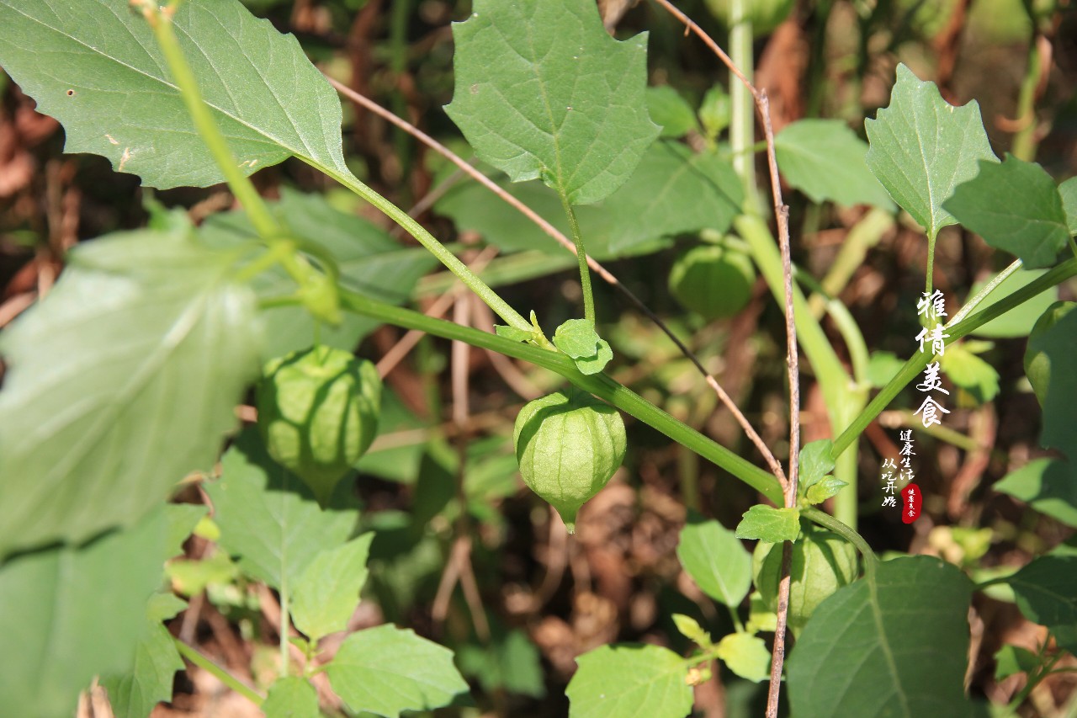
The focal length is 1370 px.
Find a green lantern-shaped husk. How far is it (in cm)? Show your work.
Location: (319, 414)
Edge pixels: (318, 499), (323, 346)
Apparent size = √((323 − 318)² + (499 − 346)²) = 153 px
True size ≈ 2.8 cm
Distance from the camera = focal length × true size ÷ apparent size = 1370 × 2.8 ÷ 153 = 25.1 cm
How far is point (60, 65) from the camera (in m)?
0.267
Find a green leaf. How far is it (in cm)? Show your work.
Location: (619, 215)
Edge pixels: (441, 211), (742, 192)
Apparent size = √((742 − 441)² + (211 − 192)²) = 302 px
True size ≈ 7.0 cm
Distance from the camera = focal length × true size ÷ apparent size = 1370 × 7.0 ÷ 302 = 31.8 cm
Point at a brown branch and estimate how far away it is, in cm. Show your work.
Location: (573, 249)
Edge pixels: (327, 77), (787, 482)
Apparent size = √((787 − 327)² + (482 − 77)²) = 613 px
True size ≈ 12.9 cm
Distance from the camera = focal length × true size ÷ apparent size = 1370 × 12.9 ÷ 613 = 28.8 cm
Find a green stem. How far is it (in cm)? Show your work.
Location: (580, 380)
Edge pixels: (341, 292), (780, 486)
Apparent size = √((780 − 341)² + (486 − 292)²) = 480 px
True size ≈ 8.3 cm
Distance from the camera = focal length × true size ÷ apparent size = 1370 × 8.3 ÷ 480 = 23.7 cm
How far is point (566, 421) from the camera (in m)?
0.236
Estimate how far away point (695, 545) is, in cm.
29.3
